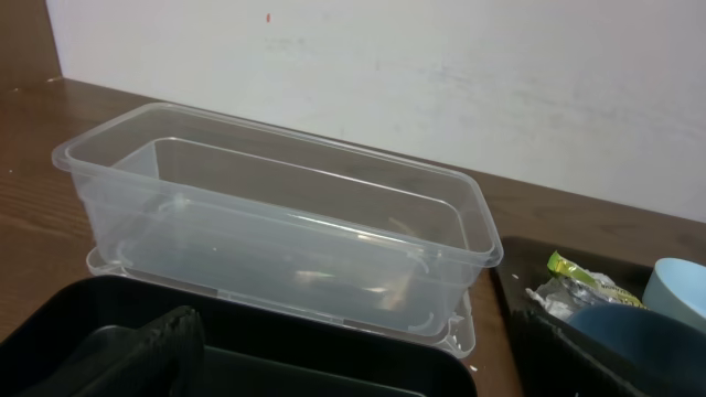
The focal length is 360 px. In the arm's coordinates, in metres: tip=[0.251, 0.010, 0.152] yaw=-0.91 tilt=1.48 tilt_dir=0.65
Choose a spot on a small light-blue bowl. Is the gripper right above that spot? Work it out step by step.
Small light-blue bowl: at (675, 291)
Going straight down, the gripper lands: below the picture
Gap right in the picture ≈ 0.353 m
Gap up in the picture ≈ 0.195 m
Picture right, in the arm's axes = (cos(yaw), sin(yaw)) = (cos(-0.91), sin(-0.91)) = (0.614, -0.790)
Picture up, in the arm's axes = (-sin(yaw), cos(yaw)) = (0.790, 0.614)
Move = gap right · picture right + gap up · picture up = 0.353 · (0.614, -0.790) + 0.195 · (0.790, 0.614) = (0.371, -0.159) m
Target = tip + move = (0.251, 0.010) + (0.371, -0.159) = (0.622, -0.149) m
Length of the move = √(0.371² + (-0.159)²) = 0.404 m
Lined up (within 0.02 m)? 0.404 ≥ 0.02, so no
